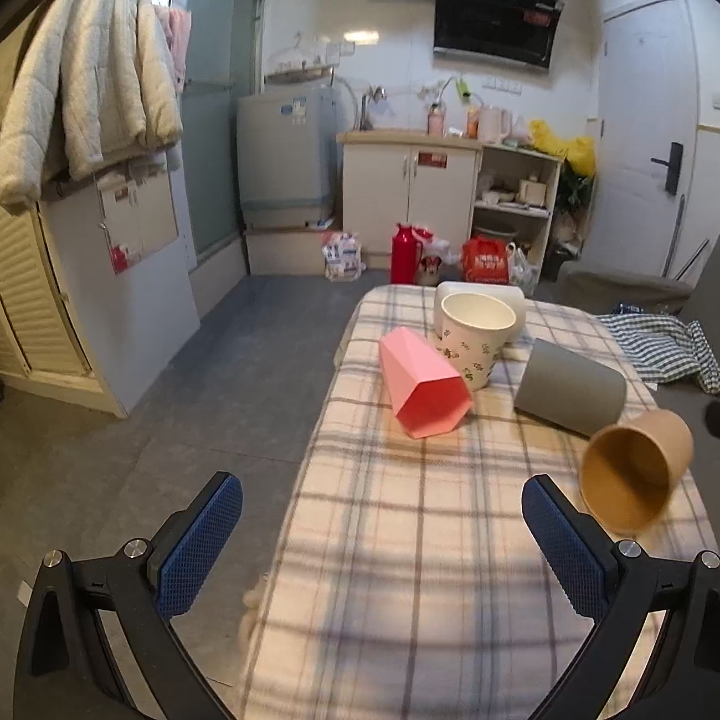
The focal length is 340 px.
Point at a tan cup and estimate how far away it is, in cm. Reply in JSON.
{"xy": [634, 468], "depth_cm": 25.0}
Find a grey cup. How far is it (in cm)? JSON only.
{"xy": [570, 386], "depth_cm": 26.6}
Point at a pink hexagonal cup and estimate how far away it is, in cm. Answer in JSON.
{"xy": [423, 382], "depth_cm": 25.4}
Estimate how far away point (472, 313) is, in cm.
32.5
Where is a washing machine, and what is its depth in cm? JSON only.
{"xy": [286, 150], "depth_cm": 139.7}
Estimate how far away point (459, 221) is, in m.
1.668
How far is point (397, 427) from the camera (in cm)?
29.8
